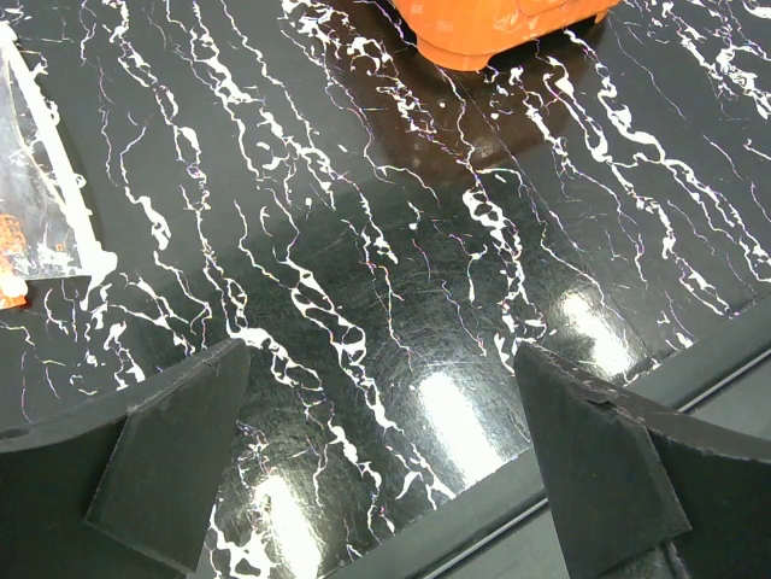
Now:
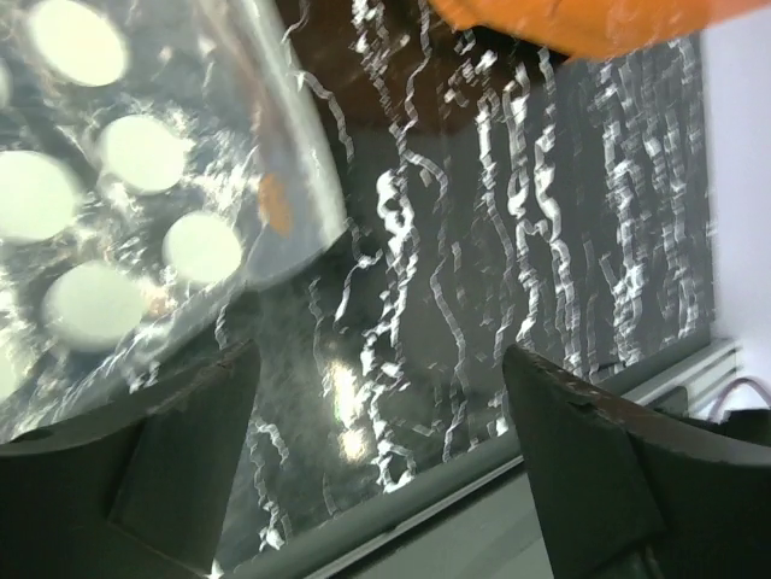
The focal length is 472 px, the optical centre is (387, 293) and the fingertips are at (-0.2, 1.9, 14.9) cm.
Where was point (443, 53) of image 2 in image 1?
[474, 90]
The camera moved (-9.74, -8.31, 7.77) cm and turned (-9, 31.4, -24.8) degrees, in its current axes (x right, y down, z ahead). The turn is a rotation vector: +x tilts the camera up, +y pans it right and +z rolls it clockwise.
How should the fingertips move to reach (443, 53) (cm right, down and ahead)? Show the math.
In image 1: (474, 90)
Lens distortion: small
Without the rotation = (474, 90) rotated by (9, -31.4, 24.8) degrees = (316, -1)
Parallax in x = 316 - 443 = -127 px
Pixels from centre = 316 - 387 = -71 px
Depth = (focal length · move right - pixels from centre · move ahead) / parallax = (472 · (-9.74) - (-71) · 7.77) / (-127) = (-4597.28 - (-551.67)) / (-127) = -4045.61 / (-127) = 31.9 cm
Right of the camera ≈ 3.9 cm
Down from the camera ≈ -16.4 cm
Offset = (right, down, depth) - fingertips = (3.9, -16.4, 31.9) - (-0.2, 1.9, 14.9) = (4.1, -18.3, 17.0) cm
Would closing now pinch that exact spot? no
